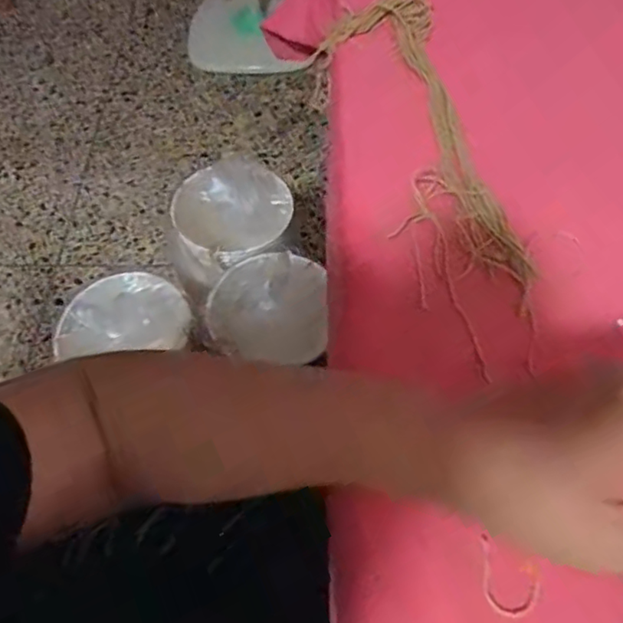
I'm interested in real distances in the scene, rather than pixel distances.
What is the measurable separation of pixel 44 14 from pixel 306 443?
7.245 feet

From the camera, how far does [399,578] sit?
0.31 metres

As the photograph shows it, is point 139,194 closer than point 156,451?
No

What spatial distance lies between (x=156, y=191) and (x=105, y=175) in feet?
0.48

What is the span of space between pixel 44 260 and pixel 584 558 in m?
1.31

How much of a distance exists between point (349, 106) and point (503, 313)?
215 millimetres

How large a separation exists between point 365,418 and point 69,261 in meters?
1.15

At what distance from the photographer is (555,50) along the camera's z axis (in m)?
0.74

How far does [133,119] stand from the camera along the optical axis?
1.50 m

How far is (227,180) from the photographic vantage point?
795mm

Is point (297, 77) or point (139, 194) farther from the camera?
point (297, 77)

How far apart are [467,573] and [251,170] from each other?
0.61 m

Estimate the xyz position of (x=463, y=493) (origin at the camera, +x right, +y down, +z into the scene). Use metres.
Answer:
(0.055, 0.065, 0.229)

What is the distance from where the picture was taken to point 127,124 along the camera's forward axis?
1496mm

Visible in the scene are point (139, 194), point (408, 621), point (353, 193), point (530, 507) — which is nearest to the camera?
point (530, 507)

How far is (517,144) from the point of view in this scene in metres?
0.82

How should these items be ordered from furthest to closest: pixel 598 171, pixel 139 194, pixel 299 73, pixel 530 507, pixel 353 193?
pixel 299 73
pixel 139 194
pixel 598 171
pixel 353 193
pixel 530 507

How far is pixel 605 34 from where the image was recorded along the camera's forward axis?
0.73 m

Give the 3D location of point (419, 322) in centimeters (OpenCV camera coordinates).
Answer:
(6.6, 0.5, 36.9)

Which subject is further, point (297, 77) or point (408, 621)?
point (297, 77)

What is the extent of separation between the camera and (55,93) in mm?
1586

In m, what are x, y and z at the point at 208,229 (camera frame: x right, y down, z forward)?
(-0.140, -0.114, 0.796)

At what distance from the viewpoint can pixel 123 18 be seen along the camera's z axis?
1.97 metres
